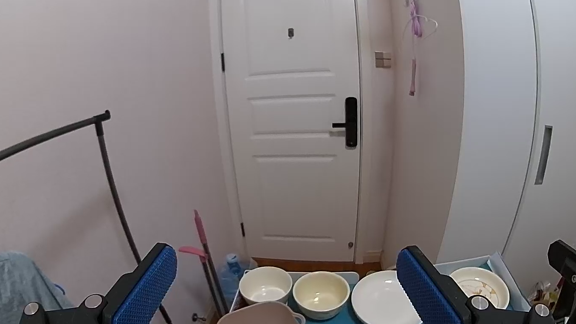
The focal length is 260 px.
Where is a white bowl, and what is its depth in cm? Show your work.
Location: (265, 285)
Opposite edges: (238, 286), (292, 283)
Apparent size = sqrt((292 - 238)**2 + (286 - 283)**2) = 54 px
True size ~ 13.5 cm
Distance from the camera = focal length * true size / apparent size = 260 * 13.5 / 54 = 65.0 cm
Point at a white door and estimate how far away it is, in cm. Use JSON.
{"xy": [292, 102], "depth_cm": 133.5}
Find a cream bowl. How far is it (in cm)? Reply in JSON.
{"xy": [320, 294], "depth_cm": 60.8}
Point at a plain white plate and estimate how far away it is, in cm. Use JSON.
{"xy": [385, 306], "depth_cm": 56.0}
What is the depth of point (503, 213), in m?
0.66
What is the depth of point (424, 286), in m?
0.08
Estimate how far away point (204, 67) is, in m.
1.22
